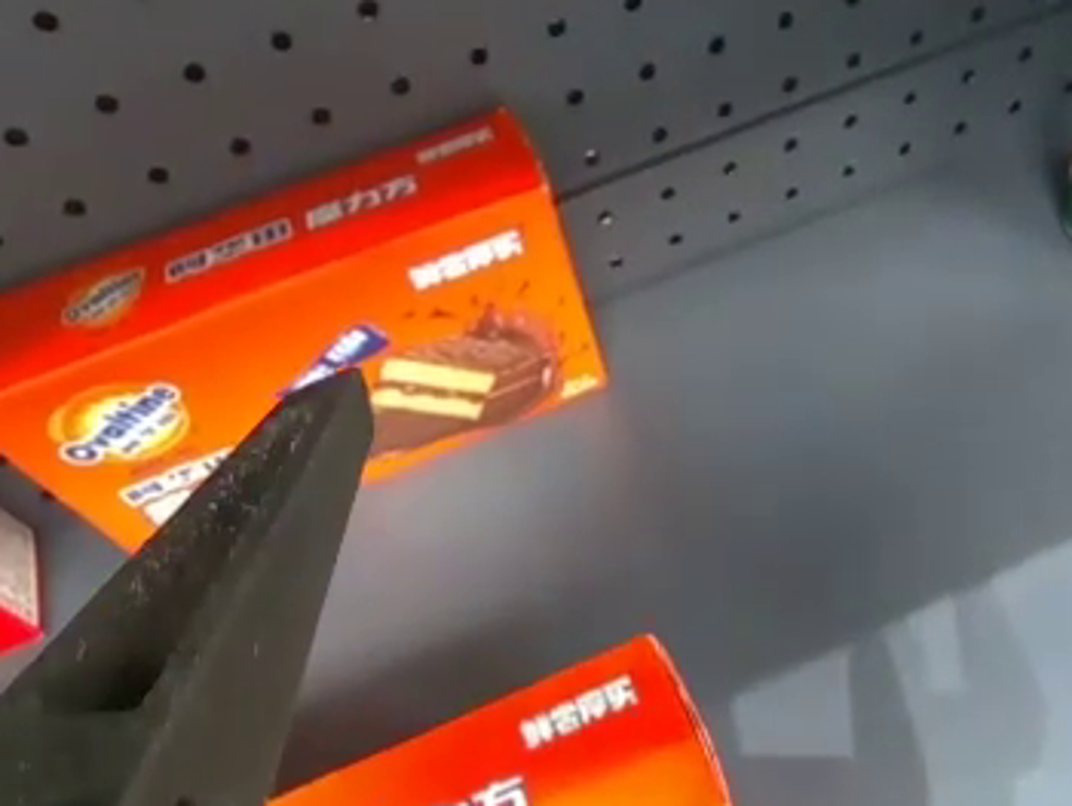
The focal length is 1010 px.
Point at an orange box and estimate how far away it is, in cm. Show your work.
Pixel: (390, 271)
Opposite edges: (7, 454), (563, 246)
Size in the image = √((563 − 7)² + (454 − 246)²) = 594 px
True size ≈ 17.1 cm
Distance from the camera = focal length × true size / size in the image = 1010 × 17.1 / 594 = 29.1 cm
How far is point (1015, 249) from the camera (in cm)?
38.3
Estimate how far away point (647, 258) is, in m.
0.385
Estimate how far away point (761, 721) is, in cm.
29.5
